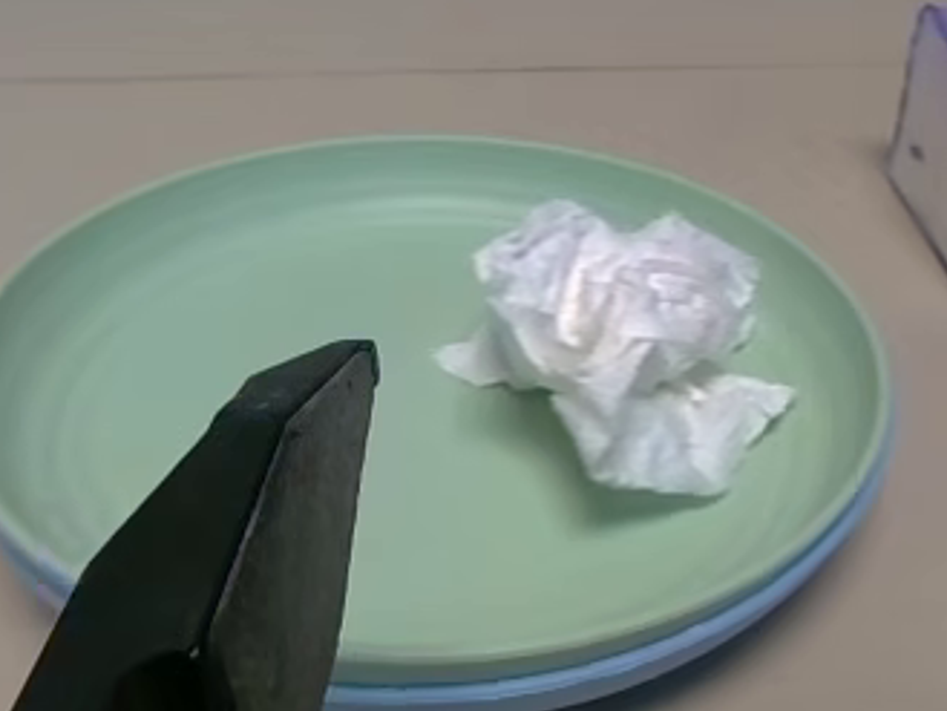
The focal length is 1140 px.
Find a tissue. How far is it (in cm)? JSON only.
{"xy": [620, 320], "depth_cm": 21.9}
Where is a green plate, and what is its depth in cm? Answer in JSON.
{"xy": [496, 565], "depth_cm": 20.9}
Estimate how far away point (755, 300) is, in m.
0.27
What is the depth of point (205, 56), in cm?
47.0
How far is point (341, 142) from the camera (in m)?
0.32
